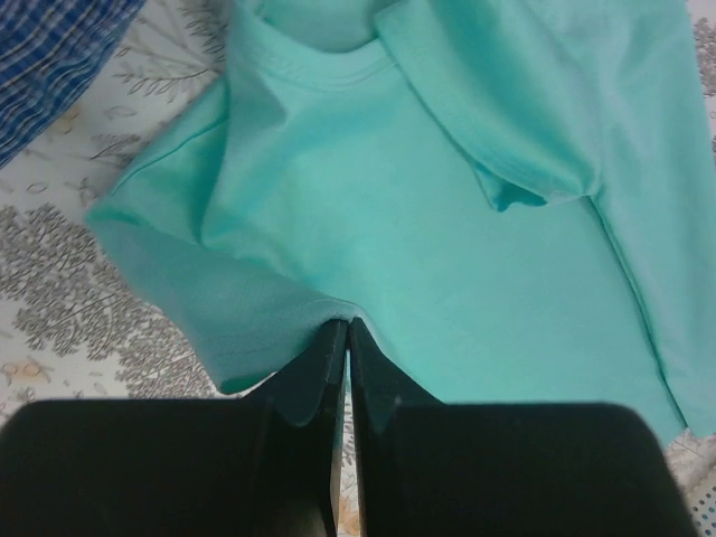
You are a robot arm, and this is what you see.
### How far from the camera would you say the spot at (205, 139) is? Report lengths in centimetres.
19.8 cm.

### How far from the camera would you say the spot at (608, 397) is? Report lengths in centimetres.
39.8 cm.

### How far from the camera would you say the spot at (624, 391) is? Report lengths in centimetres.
40.4 cm.

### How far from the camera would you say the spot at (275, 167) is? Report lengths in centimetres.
20.2 cm.

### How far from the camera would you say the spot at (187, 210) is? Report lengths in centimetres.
20.6 cm.

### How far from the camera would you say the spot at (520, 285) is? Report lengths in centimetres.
30.7 cm.

